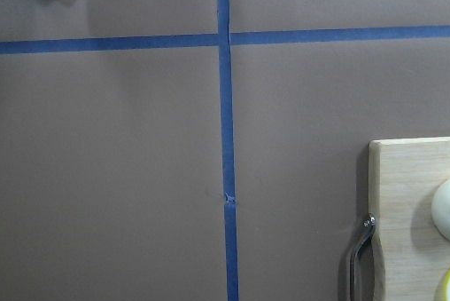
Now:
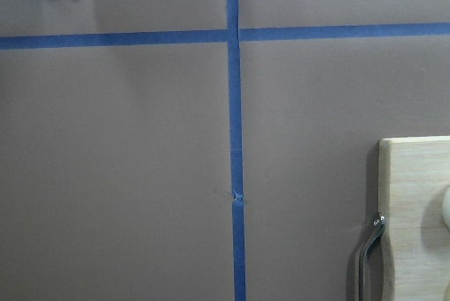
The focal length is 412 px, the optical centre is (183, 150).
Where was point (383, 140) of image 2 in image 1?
[372, 142]
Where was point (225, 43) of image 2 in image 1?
[216, 47]
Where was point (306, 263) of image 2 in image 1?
[298, 264]
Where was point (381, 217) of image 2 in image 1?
[371, 219]
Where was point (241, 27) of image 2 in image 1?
[232, 32]
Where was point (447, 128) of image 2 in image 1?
[436, 130]
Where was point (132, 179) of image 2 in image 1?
[125, 182]
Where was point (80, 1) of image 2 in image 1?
[72, 6]
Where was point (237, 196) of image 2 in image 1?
[229, 198]
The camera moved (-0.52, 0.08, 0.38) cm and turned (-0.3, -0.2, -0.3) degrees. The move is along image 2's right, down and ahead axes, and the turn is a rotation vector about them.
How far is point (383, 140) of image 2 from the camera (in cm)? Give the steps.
Same point in image 1: (372, 142)
Lens distortion: small
Corrected for the turn = (372, 142) rotated by (0.3, 0.2, 0.3) degrees = (374, 141)
Shift in x = 374 - 383 = -9 px, too small to triangulate
Estimated depth ≈ 33.8 cm
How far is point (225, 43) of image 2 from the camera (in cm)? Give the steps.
Same point in image 1: (216, 47)
Lens distortion: small
Corrected for the turn = (216, 47) rotated by (0.3, 0.2, 0.3) degrees = (218, 45)
Shift in x = 218 - 225 = -7 px, too small to triangulate
Estimated depth ≈ 33.4 cm
